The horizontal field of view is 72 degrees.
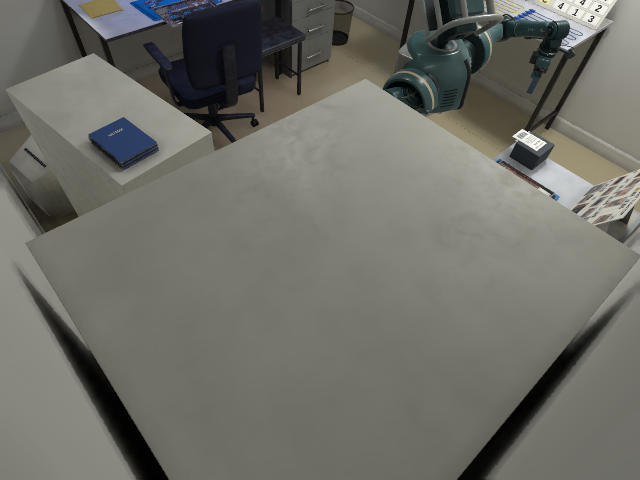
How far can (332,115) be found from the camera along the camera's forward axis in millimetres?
764

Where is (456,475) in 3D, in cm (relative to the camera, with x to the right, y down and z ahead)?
(13.2, 22.8, 42.6)

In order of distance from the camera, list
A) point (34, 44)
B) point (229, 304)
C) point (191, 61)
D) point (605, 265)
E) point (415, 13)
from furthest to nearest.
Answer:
point (415, 13) → point (34, 44) → point (191, 61) → point (605, 265) → point (229, 304)

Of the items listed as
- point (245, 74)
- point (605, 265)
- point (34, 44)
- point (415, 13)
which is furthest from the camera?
point (415, 13)

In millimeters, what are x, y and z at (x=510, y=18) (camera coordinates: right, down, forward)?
(773, -898, 1781)

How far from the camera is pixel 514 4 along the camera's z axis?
2.718 meters

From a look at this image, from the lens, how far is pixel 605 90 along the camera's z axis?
2.894 meters

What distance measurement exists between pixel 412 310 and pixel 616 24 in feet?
10.022

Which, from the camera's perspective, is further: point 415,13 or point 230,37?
point 415,13

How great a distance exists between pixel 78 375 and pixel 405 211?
18.11 inches

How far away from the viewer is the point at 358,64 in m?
3.683

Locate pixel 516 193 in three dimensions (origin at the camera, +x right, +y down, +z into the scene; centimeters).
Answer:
(30.0, -7.1, 67.0)

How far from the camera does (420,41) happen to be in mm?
1462

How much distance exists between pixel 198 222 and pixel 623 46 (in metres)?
3.140

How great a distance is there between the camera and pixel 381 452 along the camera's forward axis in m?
0.435

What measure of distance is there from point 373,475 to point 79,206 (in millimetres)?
2246

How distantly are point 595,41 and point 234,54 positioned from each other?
7.317 feet

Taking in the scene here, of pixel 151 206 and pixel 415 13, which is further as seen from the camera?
pixel 415 13

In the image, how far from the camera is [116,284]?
0.535m

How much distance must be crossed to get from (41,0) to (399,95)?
2512mm

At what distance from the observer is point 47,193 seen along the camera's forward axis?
7.691 ft

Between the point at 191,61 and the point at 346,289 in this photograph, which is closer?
the point at 346,289

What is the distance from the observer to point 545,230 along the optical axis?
627mm
